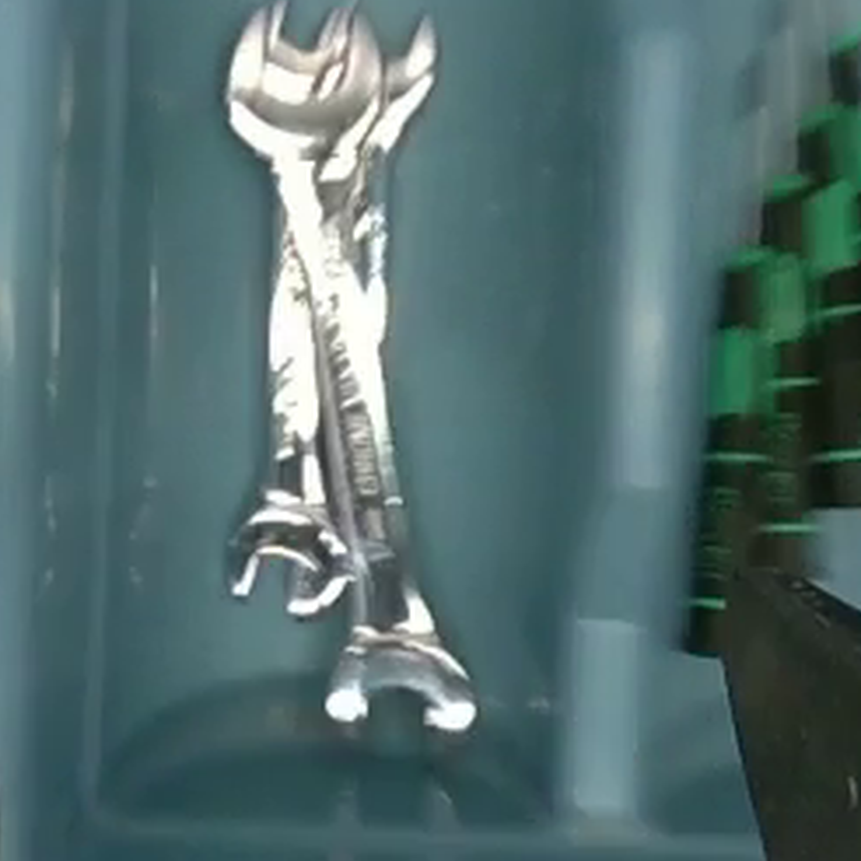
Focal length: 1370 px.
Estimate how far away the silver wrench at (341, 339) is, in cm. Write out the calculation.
True size ≈ 15.9 cm
Edges: (299, 51), (393, 692)
Size in the image = √((393 - 299)² + (692 - 51)²) = 648 px
Depth = focal length · true size / size in the image = 1370 · 15.9 / 648 = 33.6 cm
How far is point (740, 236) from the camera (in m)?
0.338
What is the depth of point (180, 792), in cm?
31.0
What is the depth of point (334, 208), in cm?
33.6
